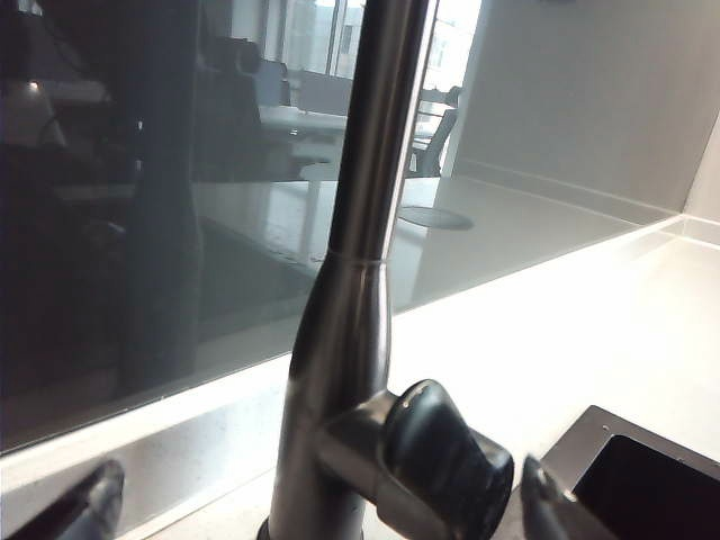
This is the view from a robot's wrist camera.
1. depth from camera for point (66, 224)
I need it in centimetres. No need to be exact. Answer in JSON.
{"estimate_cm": 19}
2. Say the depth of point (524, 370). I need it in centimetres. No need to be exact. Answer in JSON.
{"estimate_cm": 45}
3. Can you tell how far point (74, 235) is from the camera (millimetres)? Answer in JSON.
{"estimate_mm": 189}
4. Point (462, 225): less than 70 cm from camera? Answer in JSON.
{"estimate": true}
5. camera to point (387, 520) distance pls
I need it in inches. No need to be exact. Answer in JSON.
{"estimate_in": 7}
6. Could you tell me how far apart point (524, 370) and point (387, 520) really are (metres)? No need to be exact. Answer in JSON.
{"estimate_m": 0.30}
